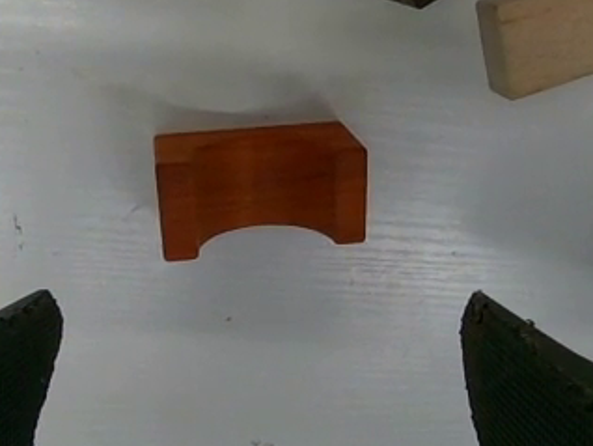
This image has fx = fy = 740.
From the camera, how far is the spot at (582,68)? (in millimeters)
About 225 mm from the camera.
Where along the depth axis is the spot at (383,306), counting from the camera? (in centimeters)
Roughly 26.2 cm from the viewpoint.
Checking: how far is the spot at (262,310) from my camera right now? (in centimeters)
The depth is 25.3 cm.
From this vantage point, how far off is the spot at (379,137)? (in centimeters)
Roughly 23.7 cm from the viewpoint.
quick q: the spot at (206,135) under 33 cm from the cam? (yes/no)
yes
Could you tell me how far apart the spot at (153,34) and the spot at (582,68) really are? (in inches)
roughly 5.1 in
